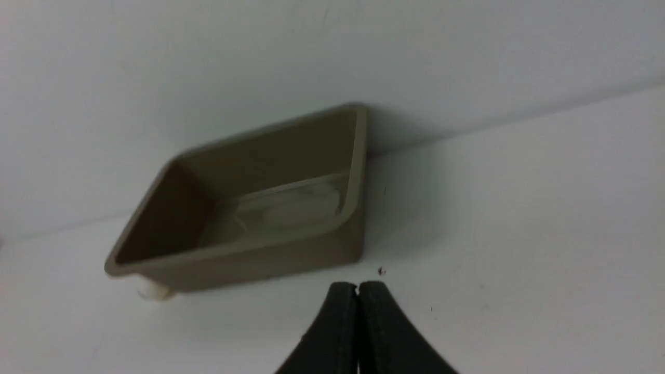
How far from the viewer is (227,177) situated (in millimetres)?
667

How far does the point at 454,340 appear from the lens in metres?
0.400

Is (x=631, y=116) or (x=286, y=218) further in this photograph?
(x=286, y=218)

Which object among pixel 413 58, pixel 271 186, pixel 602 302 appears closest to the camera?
pixel 602 302

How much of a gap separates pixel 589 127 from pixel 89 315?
2.141 ft

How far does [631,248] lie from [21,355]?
0.709m

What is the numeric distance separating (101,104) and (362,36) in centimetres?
36.5

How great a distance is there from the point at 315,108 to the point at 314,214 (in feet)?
0.446

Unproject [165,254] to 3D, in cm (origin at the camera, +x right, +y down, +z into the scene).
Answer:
(-21.9, 7.3, 58.4)

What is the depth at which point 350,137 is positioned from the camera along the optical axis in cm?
60.0

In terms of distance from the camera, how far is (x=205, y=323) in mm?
526

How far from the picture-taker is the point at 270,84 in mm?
585

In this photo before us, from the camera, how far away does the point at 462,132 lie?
60.7 centimetres

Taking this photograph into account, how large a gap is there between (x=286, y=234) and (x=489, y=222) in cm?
20.5

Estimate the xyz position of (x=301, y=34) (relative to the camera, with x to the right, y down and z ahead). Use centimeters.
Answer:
(-4.7, -18.3, 53.3)

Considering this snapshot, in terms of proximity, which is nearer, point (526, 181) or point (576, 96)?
point (526, 181)

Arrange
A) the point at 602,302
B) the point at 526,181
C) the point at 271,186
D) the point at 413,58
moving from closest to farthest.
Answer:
the point at 602,302 < the point at 526,181 < the point at 413,58 < the point at 271,186

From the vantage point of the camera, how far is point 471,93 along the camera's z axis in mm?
567

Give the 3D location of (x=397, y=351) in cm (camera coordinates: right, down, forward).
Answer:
(1.0, 2.7, 8.2)

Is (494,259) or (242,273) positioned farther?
(242,273)

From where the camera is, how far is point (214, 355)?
487mm

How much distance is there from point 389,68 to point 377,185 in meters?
0.142

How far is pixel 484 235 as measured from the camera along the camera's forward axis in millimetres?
469
